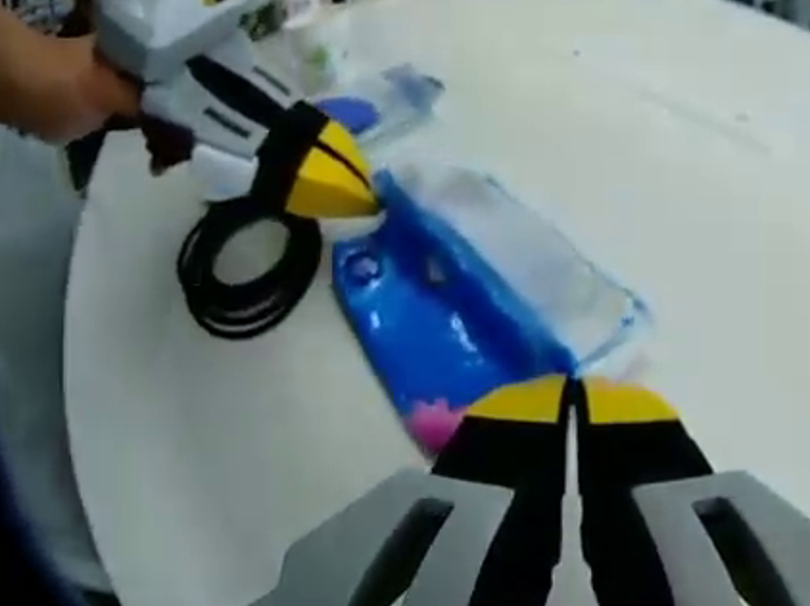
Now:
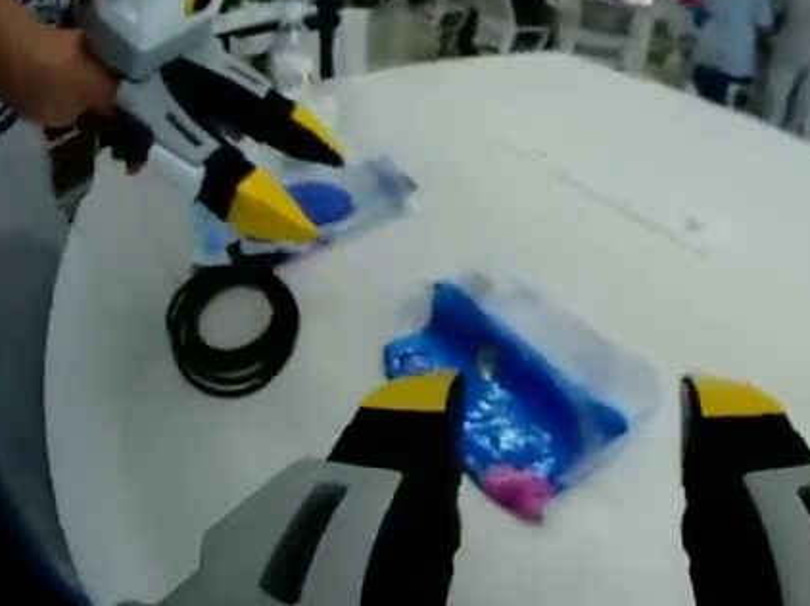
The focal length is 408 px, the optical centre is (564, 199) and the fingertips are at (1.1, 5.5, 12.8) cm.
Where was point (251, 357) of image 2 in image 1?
[267, 290]
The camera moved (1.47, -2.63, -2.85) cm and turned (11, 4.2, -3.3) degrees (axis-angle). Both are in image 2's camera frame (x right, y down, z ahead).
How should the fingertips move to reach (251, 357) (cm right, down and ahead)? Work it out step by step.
In image 1: (267, 290)
Lens distortion: too large to triangulate
Estimated depth ≈ 18.0 cm
Right of the camera ≈ -19.2 cm
Down from the camera ≈ 9.7 cm
From the fingertips = (right, down, depth) − fingertips = (-19.2, 9.7, 18.0) − (1.1, 5.5, 12.8) = (-20.3, 4.2, 5.2) cm
Between the fingers? no
